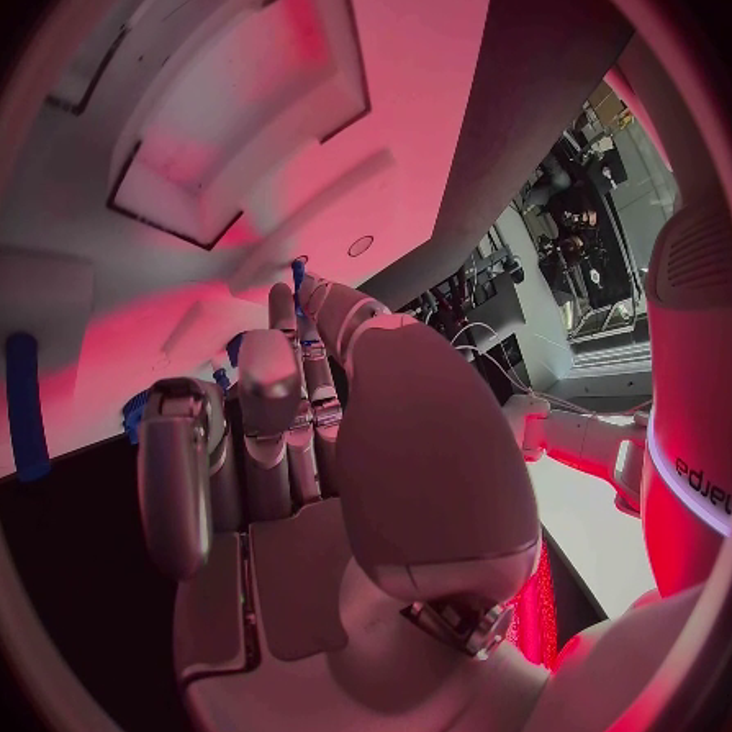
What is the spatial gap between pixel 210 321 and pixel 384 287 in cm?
26.2

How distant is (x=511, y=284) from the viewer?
1.29 metres

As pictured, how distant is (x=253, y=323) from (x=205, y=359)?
0.171 ft

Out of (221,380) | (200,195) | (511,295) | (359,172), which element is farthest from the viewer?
(511,295)

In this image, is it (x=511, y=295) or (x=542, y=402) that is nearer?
(x=542, y=402)

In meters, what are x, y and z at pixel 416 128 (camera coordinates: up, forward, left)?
(0.096, 0.086, -0.026)

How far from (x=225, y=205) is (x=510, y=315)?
65.44 inches

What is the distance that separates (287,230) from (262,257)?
0.066 feet

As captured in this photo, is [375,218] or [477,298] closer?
[375,218]

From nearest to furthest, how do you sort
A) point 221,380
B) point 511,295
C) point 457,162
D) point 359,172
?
point 359,172
point 457,162
point 221,380
point 511,295

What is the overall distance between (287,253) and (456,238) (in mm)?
294

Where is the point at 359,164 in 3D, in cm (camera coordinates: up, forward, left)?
(7.9, 9.1, 0.3)

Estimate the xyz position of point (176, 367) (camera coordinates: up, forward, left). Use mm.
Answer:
(-1, 137, 151)

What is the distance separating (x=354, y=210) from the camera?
11.9 centimetres

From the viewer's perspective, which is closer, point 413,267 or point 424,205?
point 424,205

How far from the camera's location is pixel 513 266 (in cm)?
129.9

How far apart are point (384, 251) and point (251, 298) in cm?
13.1

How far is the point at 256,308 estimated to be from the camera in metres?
0.15

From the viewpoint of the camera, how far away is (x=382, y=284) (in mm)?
316

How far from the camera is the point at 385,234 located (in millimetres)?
175

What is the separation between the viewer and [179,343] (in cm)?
11.7

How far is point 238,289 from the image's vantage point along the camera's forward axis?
0.12 m

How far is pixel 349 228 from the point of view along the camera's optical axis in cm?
13.4
